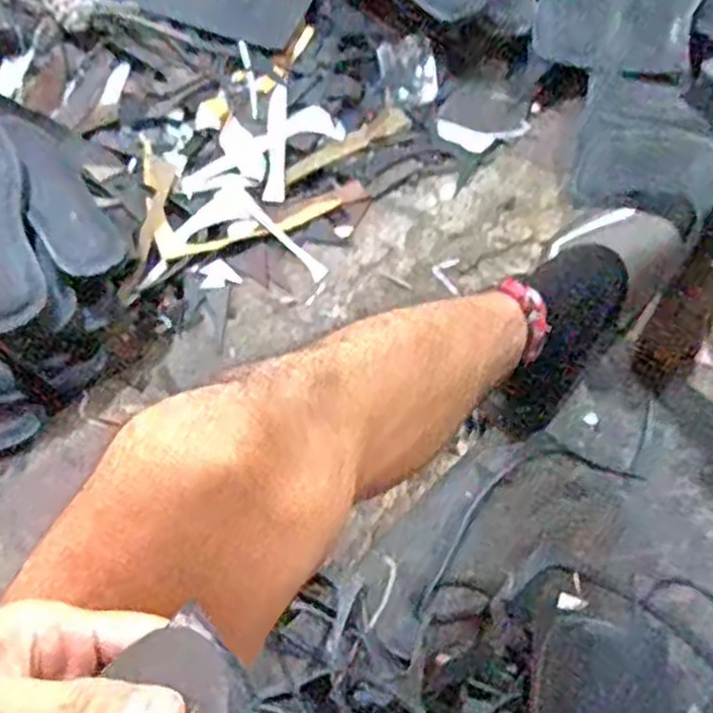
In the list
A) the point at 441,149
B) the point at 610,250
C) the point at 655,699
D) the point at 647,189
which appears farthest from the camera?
the point at 441,149

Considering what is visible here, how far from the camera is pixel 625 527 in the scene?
2.054 ft

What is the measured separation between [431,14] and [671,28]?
0.251 metres

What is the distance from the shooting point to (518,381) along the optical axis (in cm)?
67.4

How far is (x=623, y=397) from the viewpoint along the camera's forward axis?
0.683m

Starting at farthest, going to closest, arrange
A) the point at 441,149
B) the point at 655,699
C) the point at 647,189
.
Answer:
the point at 441,149
the point at 647,189
the point at 655,699

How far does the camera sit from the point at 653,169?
0.752 m

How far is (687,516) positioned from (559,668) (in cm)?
16.7

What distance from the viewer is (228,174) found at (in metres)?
0.826

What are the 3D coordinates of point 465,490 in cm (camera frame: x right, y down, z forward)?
(8.9, 11.1, 63.5)

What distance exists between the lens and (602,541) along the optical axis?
61.9cm

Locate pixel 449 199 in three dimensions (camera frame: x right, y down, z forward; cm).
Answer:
(9.3, -15.7, 77.3)

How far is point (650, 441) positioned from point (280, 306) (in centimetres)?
35.5

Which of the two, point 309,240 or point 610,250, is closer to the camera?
point 610,250

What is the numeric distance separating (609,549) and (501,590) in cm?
9.5

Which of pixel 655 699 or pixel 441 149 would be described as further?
pixel 441 149

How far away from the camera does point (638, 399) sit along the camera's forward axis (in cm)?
68.4

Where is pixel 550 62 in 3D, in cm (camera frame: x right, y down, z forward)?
(20.6, -31.2, 82.3)

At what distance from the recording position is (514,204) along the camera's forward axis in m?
0.762

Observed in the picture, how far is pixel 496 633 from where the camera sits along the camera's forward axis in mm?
579

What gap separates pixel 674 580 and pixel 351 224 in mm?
444

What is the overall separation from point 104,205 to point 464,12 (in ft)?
1.467

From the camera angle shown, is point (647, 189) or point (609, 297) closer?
point (609, 297)
